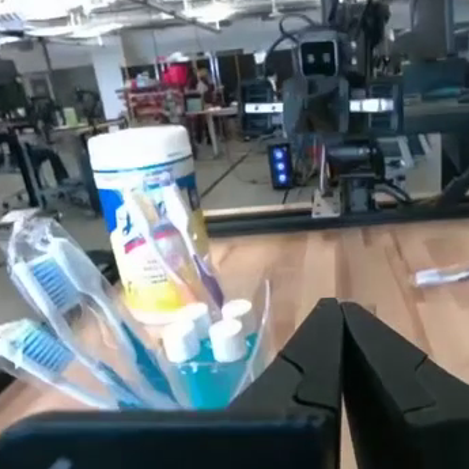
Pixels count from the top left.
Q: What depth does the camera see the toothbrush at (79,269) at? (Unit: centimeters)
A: approx. 21.9cm
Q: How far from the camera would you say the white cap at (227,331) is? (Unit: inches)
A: approx. 12.0in
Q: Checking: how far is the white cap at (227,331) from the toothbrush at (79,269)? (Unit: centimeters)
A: approx. 11.6cm
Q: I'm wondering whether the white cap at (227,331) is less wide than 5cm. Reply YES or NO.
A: YES
